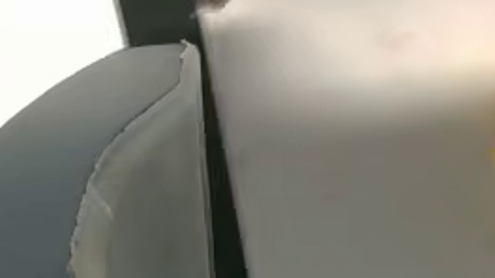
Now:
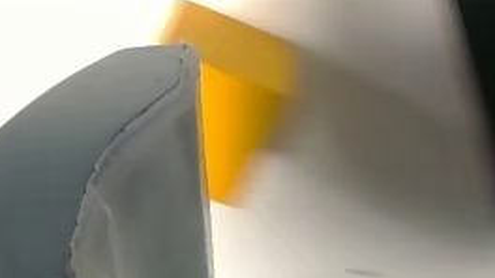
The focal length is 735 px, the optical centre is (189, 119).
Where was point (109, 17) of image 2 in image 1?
out of view
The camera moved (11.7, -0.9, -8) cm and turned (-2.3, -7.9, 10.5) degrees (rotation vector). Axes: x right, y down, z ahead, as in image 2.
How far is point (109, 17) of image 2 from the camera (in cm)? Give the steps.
Same point in image 1: out of view, so can't triangulate
Estimated depth ~ 23.9 cm
